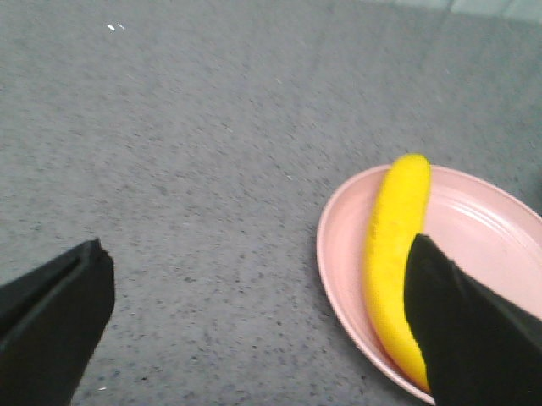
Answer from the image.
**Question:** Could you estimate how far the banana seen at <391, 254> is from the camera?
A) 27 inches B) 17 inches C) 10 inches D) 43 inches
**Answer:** C

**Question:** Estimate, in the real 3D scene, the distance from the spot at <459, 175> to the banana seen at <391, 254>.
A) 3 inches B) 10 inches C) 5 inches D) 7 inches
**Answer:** C

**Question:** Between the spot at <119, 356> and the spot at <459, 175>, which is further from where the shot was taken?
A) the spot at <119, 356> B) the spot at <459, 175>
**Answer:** B

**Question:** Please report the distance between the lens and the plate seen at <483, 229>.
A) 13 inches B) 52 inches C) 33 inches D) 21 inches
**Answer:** A

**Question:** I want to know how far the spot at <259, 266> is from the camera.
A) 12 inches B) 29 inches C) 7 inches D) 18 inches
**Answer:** A

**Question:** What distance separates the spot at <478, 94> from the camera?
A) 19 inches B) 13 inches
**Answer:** A

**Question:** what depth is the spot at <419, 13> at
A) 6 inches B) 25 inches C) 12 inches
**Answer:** B

